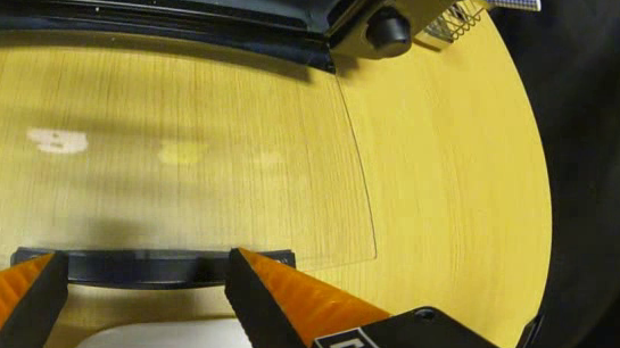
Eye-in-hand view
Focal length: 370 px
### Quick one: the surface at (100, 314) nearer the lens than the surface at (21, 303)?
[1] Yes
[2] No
2

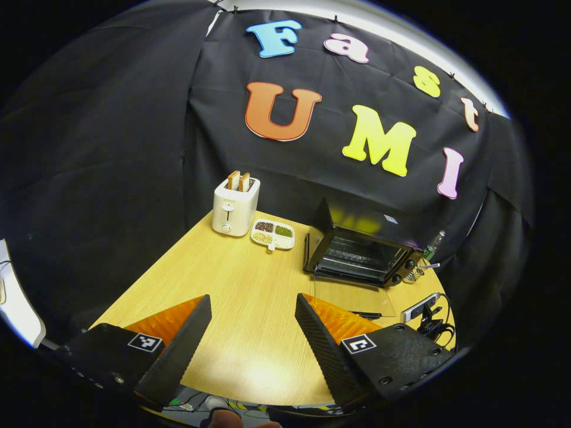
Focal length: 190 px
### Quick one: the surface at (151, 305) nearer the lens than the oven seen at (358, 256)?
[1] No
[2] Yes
2

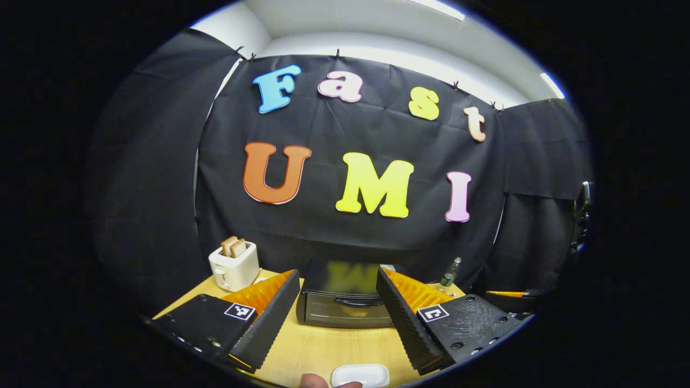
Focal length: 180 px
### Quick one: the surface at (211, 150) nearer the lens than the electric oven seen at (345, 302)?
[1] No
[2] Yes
1

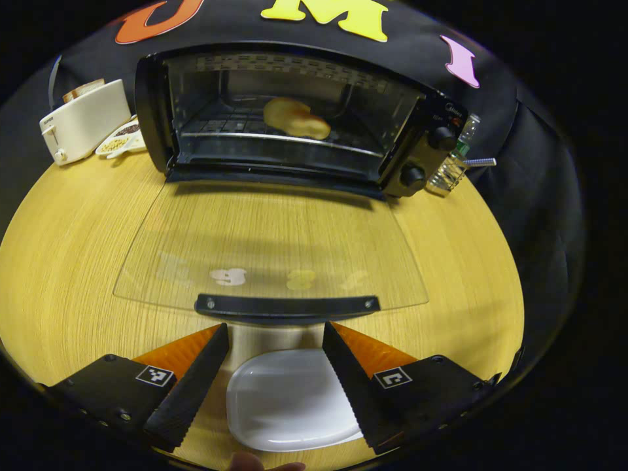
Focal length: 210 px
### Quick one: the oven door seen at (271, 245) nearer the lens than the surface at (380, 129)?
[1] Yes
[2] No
1

